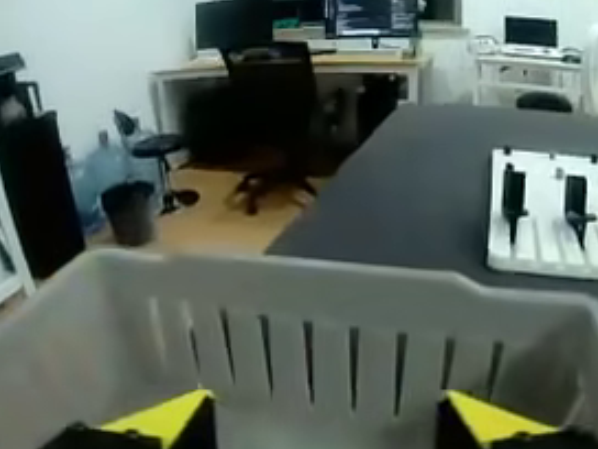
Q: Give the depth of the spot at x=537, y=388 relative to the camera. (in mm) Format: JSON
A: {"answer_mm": 164}
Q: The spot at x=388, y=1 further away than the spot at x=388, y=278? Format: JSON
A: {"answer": true}
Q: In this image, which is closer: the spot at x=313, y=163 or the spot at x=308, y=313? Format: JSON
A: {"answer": "spot at x=308, y=313"}
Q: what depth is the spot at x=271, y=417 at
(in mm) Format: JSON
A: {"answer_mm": 215}
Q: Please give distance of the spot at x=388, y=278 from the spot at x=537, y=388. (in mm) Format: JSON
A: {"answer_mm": 80}
